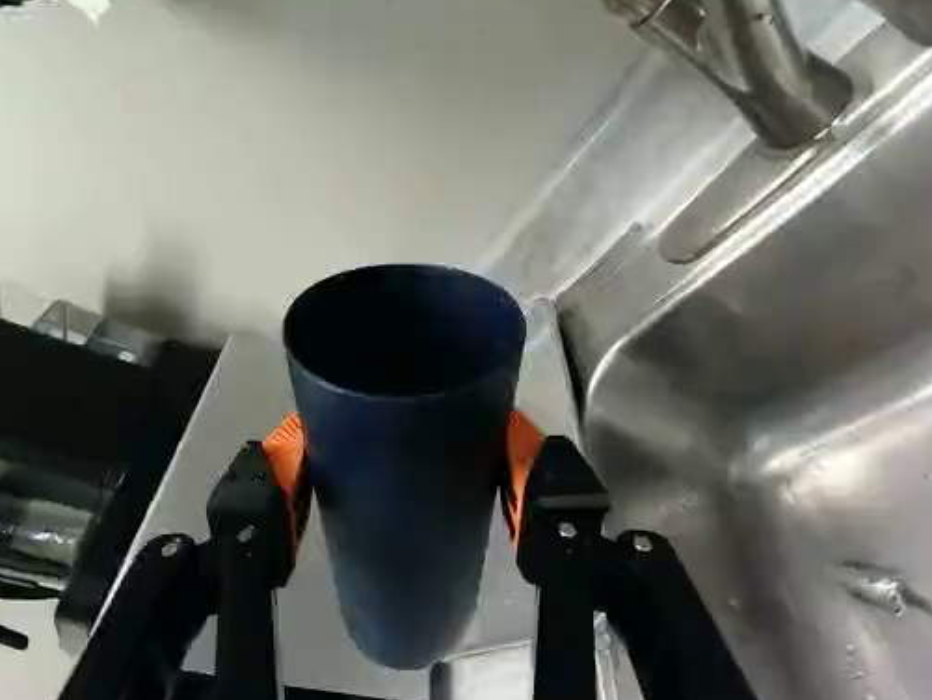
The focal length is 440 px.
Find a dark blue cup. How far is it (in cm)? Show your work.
Position in the image: (404, 354)
Edges: (404, 265), (404, 667)
Span in pixels = 667 - 265 = 402 px
Actual span ~ 16.5 cm
Distance = focal length * actual span / span in pixels = 440 * 16.5 / 402 = 18.1 cm
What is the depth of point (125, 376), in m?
0.487
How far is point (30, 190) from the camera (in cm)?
52.3
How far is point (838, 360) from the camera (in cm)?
37.1
